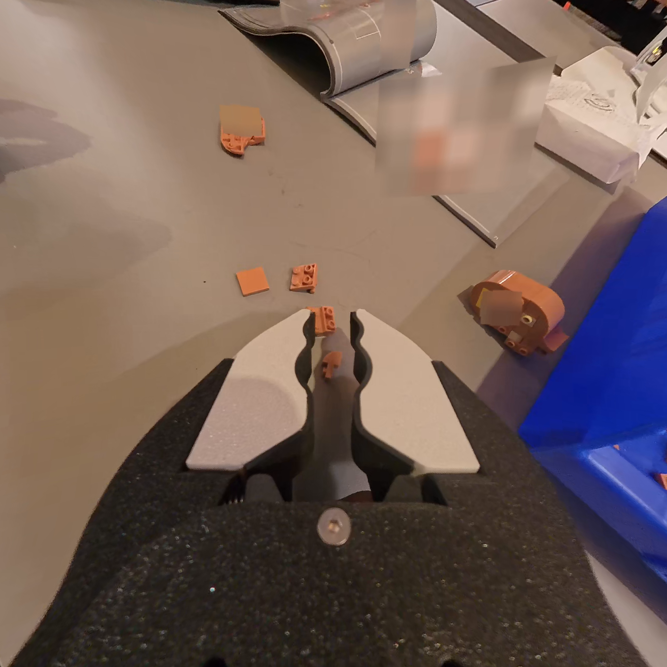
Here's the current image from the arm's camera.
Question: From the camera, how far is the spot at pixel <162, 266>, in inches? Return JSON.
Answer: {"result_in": 6.6}

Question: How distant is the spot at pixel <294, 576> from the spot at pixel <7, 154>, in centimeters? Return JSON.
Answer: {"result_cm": 28.8}

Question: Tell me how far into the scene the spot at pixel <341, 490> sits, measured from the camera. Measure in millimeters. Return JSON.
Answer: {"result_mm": 138}

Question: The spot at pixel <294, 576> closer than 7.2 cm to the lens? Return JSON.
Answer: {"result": true}

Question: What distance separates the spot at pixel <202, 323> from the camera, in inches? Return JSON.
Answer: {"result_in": 6.2}

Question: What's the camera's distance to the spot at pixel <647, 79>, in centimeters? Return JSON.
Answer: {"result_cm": 27.5}

